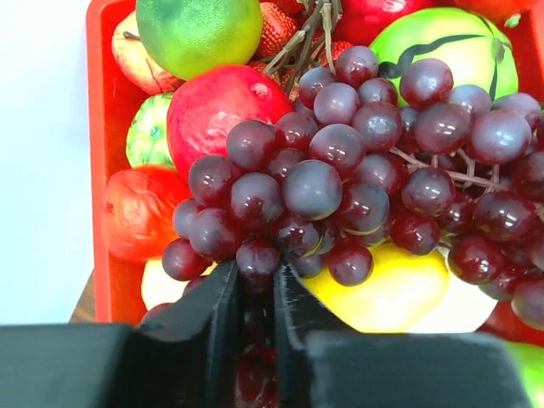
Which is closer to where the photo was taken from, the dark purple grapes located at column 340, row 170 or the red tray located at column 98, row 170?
dark purple grapes

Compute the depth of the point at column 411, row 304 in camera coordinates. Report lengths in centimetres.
15

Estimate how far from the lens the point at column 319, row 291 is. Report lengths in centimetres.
16

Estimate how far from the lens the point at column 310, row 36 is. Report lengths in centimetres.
18

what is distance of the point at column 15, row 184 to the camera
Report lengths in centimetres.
25

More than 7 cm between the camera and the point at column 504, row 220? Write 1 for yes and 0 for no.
1

